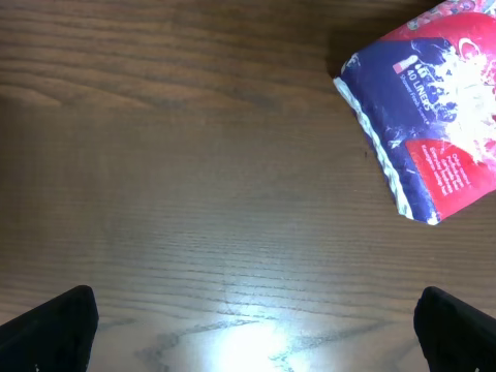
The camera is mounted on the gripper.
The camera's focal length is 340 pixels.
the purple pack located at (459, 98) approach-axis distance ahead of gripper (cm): 15.1
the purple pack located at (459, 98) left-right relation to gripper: right
